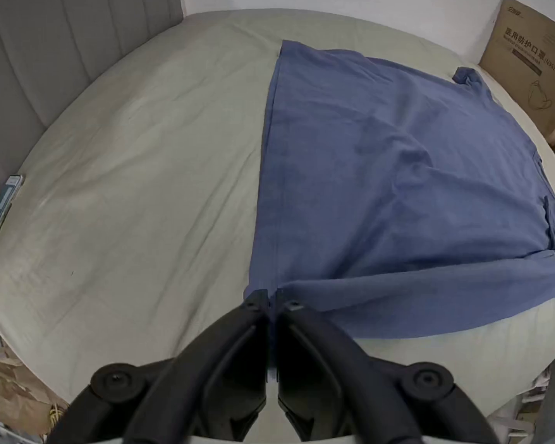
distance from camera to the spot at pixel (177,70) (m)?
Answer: 0.295 metres.
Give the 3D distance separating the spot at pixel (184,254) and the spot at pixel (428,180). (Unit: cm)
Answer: 24.1 centimetres.
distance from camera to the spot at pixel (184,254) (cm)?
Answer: 15.2 centimetres.
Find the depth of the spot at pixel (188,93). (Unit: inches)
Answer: 10.0 inches.
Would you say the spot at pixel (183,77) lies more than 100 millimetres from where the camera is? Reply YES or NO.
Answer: YES.
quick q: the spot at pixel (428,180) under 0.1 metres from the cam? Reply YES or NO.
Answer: NO.
